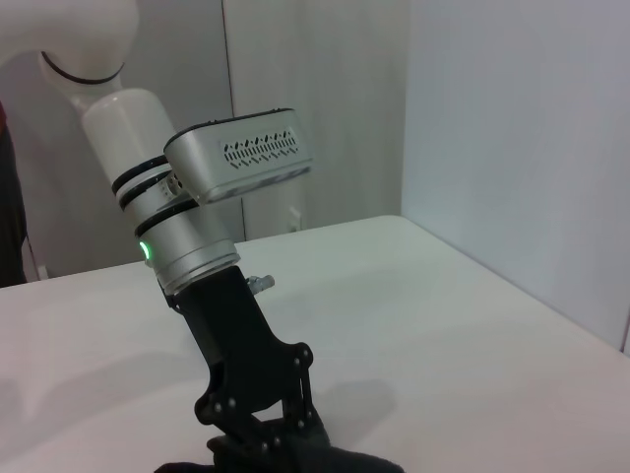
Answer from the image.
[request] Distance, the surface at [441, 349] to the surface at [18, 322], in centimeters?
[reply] The distance is about 42.5 cm.
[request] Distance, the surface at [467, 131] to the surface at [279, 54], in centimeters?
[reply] The distance is about 96.3 cm.
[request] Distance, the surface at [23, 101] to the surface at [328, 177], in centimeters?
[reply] The distance is about 88.8 cm.
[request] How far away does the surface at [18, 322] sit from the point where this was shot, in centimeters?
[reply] 61.4 cm or so.
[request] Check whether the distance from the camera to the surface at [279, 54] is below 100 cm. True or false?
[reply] False
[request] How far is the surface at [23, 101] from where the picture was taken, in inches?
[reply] I'd estimate 64.7 in.
